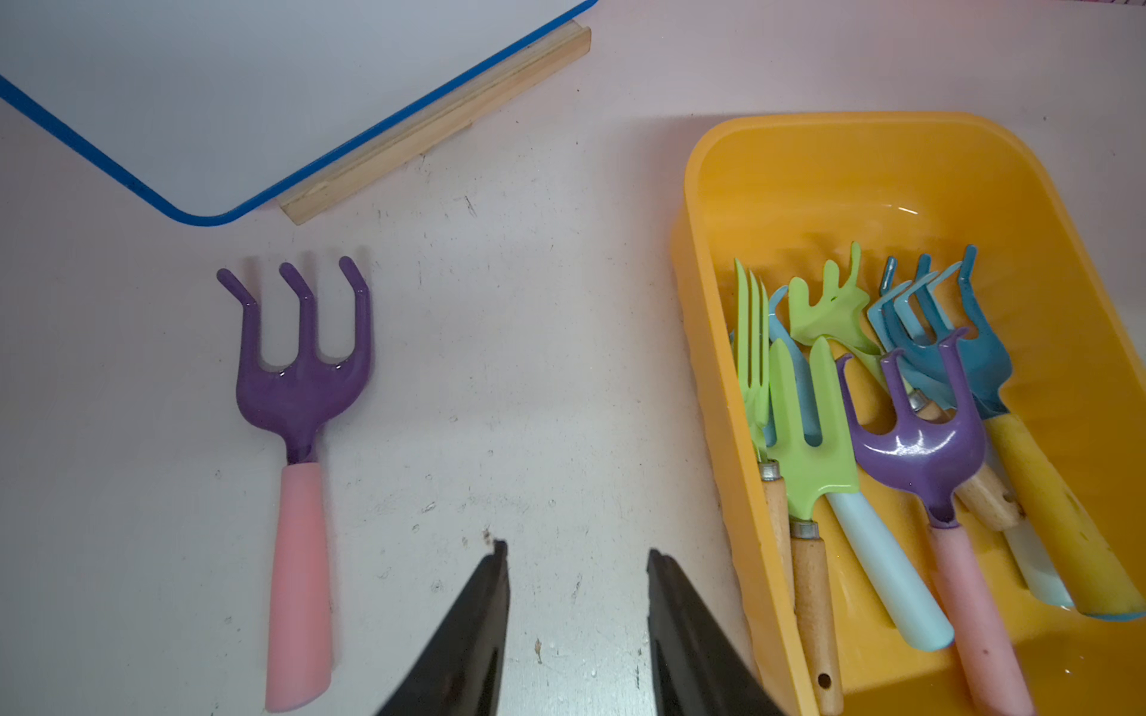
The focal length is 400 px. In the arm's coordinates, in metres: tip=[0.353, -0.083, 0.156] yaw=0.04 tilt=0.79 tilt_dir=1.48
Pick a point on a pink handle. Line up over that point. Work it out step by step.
Pink handle: pixel (300, 647)
Going straight down, the gripper lands at: (542, 527)
Error right in the image ≈ -0.113 m
Error up in the image ≈ -0.047 m
Image right, in the arm's axes = (cos(yaw), sin(yaw)) = (cos(0.04), sin(0.04)) = (0.999, 0.040)
Image up, in the arm's axes = (-sin(yaw), cos(yaw)) = (-0.040, 0.999)
Move = error right × image right + error up × image up = -0.113 × (0.999, 0.040) + (-0.047) × (-0.040, 0.999) = (-0.111, -0.051) m
Goal = tip + move = (0.353, -0.083) + (-0.111, -0.051) = (0.242, -0.134) m
Distance to move = √((-0.111)² + (-0.051)²) = 0.122 m
Lined up already (within 0.02 m)? 0.122 ≥ 0.02, so no
